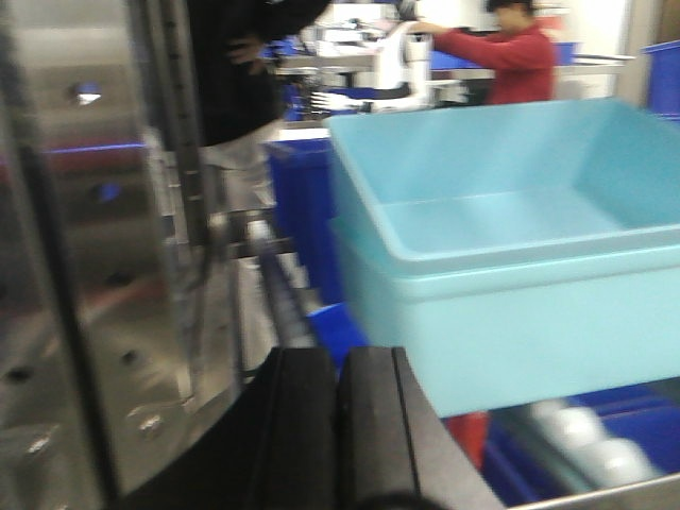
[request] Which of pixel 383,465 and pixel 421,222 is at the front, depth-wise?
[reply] pixel 383,465
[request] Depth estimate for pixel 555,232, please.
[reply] 20 inches
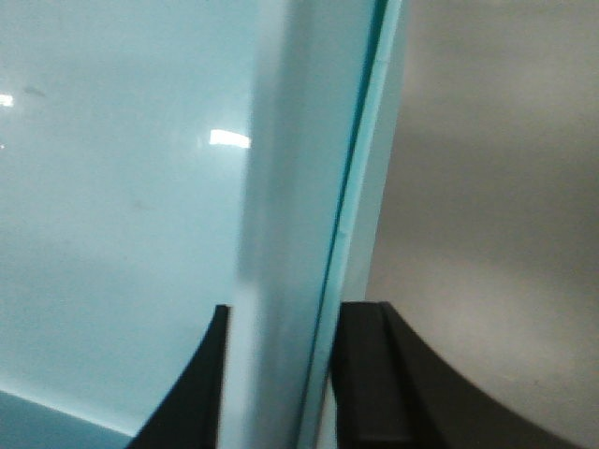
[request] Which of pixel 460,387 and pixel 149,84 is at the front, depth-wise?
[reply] pixel 460,387
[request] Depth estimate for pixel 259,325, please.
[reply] 3 inches
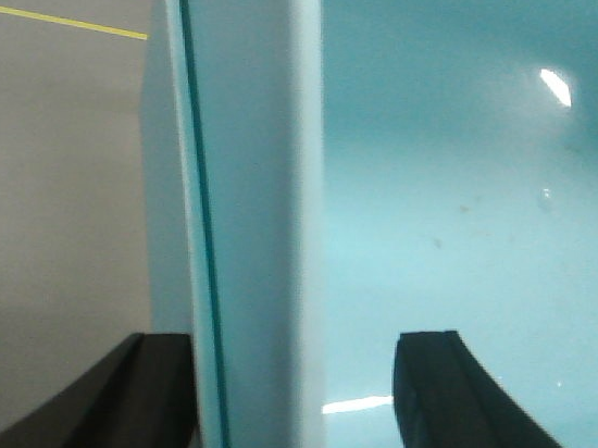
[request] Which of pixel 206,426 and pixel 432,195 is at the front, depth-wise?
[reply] pixel 206,426
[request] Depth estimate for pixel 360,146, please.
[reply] 9 inches
